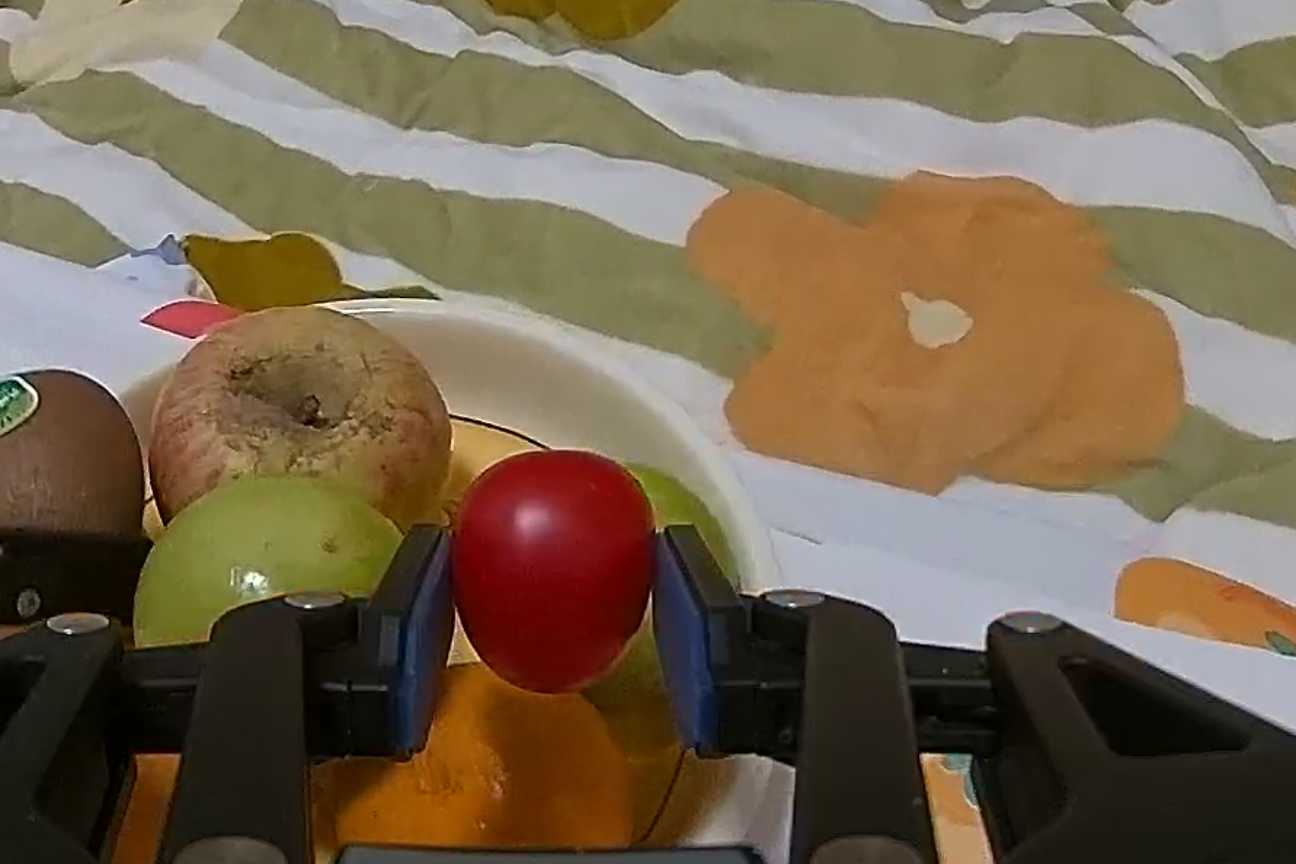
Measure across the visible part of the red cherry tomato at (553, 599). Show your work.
Real size ≈ 3.3 cm
Edges: (553, 451), (553, 693)
Size in pixels = 693 - 451 = 242 px
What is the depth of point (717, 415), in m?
0.529
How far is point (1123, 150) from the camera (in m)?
0.601
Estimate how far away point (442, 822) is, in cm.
18.0
